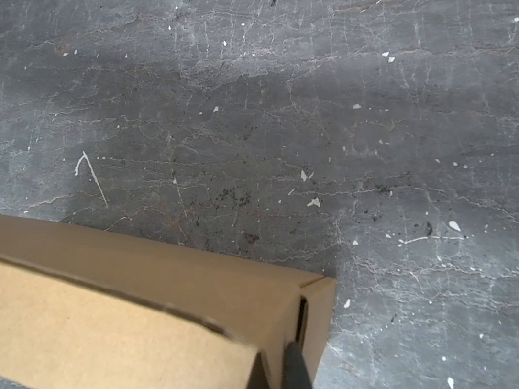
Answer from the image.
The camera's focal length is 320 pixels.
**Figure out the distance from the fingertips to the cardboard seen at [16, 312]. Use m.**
approx. 0.078m

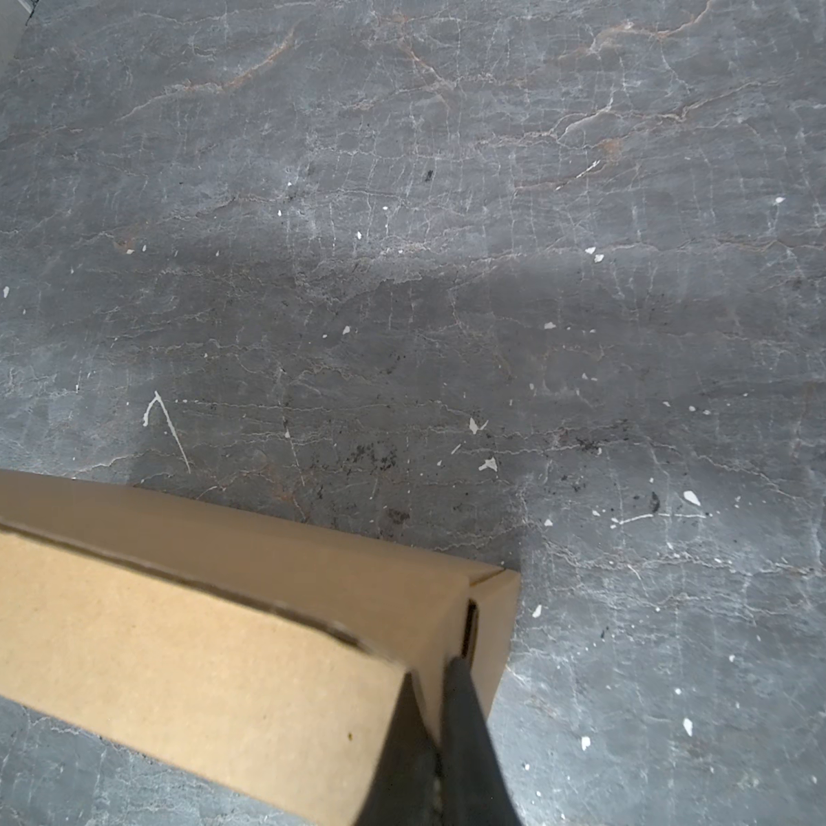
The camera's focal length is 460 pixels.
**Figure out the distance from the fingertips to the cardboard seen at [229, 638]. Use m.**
approx. 0.043m

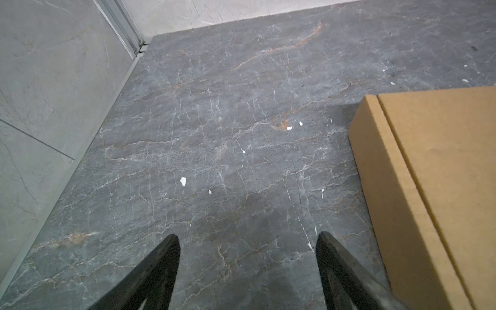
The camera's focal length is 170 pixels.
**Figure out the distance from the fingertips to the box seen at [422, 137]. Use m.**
approx. 0.136m

